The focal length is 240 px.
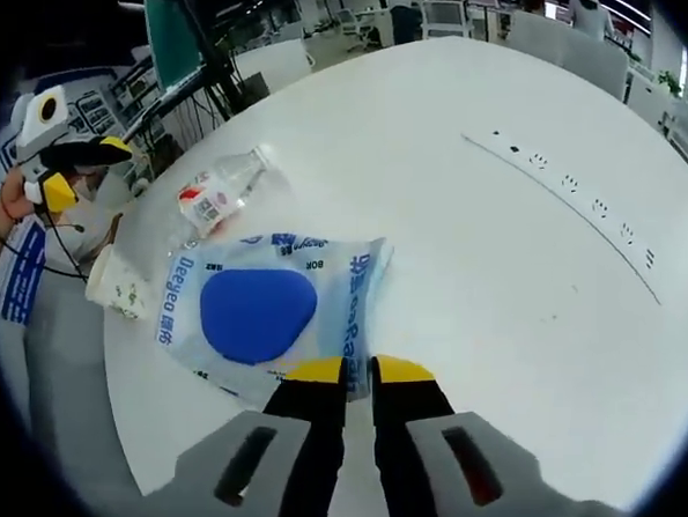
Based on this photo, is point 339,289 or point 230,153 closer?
point 339,289

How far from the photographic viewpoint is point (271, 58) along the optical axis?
1.325 m

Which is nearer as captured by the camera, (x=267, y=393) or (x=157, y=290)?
(x=267, y=393)

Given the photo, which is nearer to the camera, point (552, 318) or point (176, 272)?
point (552, 318)

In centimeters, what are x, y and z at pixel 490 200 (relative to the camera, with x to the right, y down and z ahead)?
(12.1, -4.7, 17.1)

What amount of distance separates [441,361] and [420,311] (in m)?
0.035

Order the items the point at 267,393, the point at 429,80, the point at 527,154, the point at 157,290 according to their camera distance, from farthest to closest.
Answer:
the point at 429,80, the point at 157,290, the point at 527,154, the point at 267,393

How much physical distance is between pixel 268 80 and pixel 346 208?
1881 millimetres

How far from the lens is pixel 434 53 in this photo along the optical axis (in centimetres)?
40.8

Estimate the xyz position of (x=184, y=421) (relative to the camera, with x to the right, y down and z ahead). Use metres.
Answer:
(-0.140, 0.143, 0.142)

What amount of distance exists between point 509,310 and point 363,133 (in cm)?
24.1

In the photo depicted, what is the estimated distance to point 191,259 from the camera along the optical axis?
21.0cm

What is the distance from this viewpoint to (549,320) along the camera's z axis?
0.114m

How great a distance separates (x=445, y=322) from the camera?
5.45 inches

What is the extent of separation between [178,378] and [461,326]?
23.5 centimetres

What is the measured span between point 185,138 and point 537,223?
1916 mm

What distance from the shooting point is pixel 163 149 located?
1708 mm

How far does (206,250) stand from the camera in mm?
220

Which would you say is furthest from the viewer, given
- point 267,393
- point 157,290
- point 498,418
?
point 157,290

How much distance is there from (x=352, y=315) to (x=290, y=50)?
205.0 centimetres

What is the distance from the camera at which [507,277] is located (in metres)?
0.139

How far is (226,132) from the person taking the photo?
0.404 m

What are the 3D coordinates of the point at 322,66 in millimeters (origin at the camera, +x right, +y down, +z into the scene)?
(-366, -2875, 2830)
